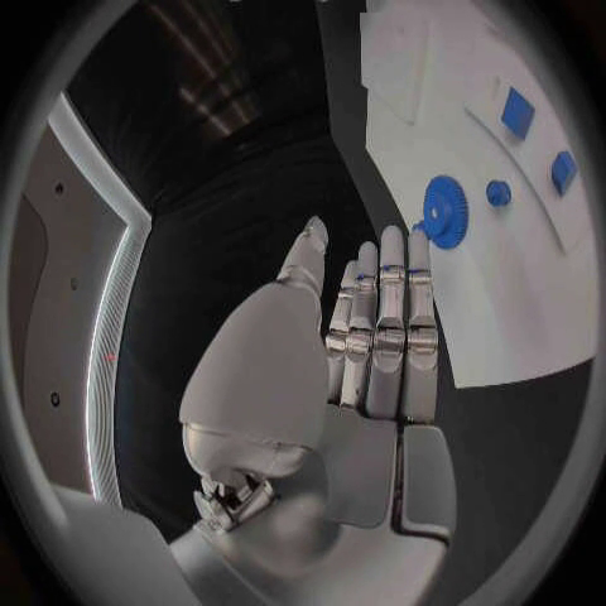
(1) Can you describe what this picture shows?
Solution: A wide-angle view shows a robotic hand reaching near a white surface with a few blue parts on it, against a dark background.
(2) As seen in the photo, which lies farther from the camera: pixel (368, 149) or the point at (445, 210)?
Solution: pixel (368, 149)
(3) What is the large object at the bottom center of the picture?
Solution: It is a grey robotic hand with jointed fingers.
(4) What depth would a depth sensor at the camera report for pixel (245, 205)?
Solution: roughly 100.6 cm
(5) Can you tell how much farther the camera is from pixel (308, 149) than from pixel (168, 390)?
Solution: roughly 24.2 cm
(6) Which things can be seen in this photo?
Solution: A robotic hand, several blue objects, a white surface, dark material and a lit strip are in view.
